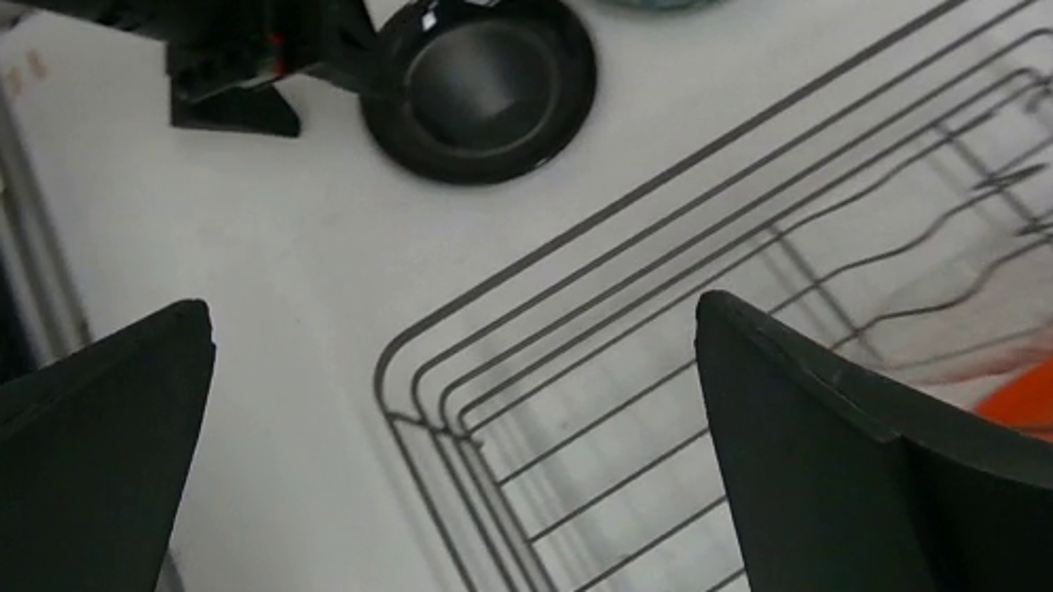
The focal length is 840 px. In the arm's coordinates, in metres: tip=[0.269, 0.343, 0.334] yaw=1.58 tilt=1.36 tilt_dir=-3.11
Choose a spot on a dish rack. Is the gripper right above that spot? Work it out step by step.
Dish rack: pixel (546, 413)
Spot straight below the gripper: (560, 524)
Offset right in the image ≈ -0.004 m
Offset up in the image ≈ 0.055 m
Image right, in the arm's axes = (cos(yaw), sin(yaw)) = (cos(1.58), sin(1.58)) = (-0.009, 1.000)
Image up, in the arm's axes = (-sin(yaw), cos(yaw)) = (-1.000, -0.009)
Move = offset right · image right + offset up · image up = -0.004 · (-0.009, 1.000) + 0.055 · (-1.000, -0.009) = (-0.055, -0.004) m
Target = tip + move = (0.269, 0.343) + (-0.055, -0.004) = (0.214, 0.339) m
Length of the move = √((-0.055)² + (-0.004)²) = 0.055 m
Lined up (within 0.02 m)? 0.055 ≥ 0.02, so no
